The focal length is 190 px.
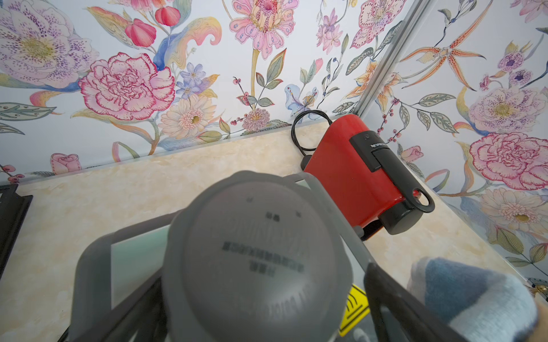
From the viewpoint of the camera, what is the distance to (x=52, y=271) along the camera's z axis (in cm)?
30.2

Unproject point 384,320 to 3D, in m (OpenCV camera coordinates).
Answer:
(0.049, 0.063, 0.083)

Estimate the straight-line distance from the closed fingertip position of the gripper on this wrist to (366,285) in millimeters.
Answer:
48

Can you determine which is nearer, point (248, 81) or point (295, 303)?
point (295, 303)

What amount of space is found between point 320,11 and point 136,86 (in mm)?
425

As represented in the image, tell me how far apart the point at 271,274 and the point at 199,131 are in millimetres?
508

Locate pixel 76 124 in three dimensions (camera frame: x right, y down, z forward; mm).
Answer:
(-375, -77, 368)

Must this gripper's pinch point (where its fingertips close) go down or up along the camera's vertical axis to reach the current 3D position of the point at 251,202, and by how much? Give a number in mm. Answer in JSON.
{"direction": "up", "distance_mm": 37}

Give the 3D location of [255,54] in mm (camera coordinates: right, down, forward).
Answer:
(-37, -241, 437)

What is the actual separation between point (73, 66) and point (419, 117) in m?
0.874

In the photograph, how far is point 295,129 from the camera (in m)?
0.629

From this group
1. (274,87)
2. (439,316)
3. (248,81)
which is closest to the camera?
(439,316)

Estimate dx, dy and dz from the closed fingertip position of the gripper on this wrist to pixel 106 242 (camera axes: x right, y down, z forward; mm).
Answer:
(-90, -12, 9)

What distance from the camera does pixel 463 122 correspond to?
1.776 ft

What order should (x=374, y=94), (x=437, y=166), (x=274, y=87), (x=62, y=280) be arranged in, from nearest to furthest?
(x=62, y=280)
(x=274, y=87)
(x=437, y=166)
(x=374, y=94)

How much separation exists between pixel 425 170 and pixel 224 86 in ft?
2.280

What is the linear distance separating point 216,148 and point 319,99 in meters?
0.379

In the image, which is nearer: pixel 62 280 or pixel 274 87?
pixel 62 280

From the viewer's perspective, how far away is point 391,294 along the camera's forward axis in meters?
0.078

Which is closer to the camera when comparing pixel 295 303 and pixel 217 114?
pixel 295 303

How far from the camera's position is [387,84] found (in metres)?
0.697

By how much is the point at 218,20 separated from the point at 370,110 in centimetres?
65.5

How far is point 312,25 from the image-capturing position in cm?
45.5

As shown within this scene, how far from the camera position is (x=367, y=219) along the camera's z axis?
312mm

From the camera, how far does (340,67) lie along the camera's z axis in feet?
1.959

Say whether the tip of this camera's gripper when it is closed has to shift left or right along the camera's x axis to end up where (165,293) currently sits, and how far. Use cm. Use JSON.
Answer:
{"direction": "left", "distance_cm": 3.4}

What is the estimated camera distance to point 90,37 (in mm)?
296
